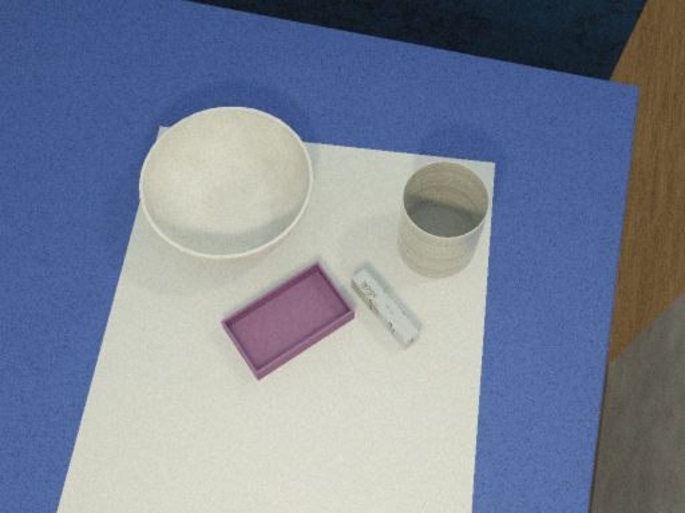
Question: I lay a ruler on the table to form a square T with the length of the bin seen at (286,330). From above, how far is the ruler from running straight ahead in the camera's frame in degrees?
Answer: 34 degrees

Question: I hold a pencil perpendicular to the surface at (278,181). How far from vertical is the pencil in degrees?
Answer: 40 degrees

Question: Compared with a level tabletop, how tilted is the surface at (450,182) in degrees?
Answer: 90 degrees

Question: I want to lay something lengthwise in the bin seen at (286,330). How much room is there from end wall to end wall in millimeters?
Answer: 100mm

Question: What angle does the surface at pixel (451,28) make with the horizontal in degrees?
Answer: 90 degrees

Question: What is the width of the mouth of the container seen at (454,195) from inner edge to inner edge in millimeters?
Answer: 74mm

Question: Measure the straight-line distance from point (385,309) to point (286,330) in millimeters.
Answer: 93mm

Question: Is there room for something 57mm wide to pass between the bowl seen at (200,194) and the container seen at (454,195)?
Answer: yes

